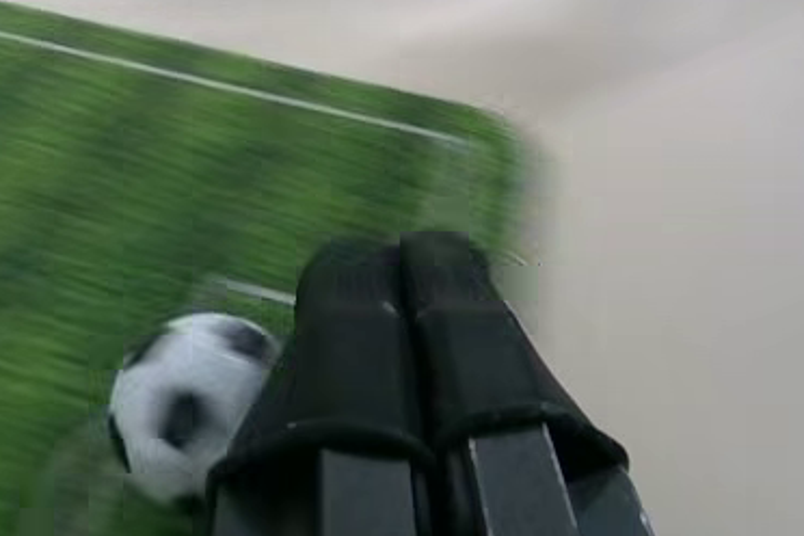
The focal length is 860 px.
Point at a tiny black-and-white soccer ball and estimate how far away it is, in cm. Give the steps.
Location: (189, 383)
Opposite edges: (133, 482), (224, 316)
Size in pixels = √((224 - 133)² + (482 - 316)²) = 189 px
Real size ≈ 2.1 cm
Distance from the camera = focal length × real size / size in pixels = 860 × 2.1 / 189 = 9.6 cm
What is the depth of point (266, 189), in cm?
14.8
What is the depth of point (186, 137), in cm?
15.6
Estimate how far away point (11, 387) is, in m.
0.112
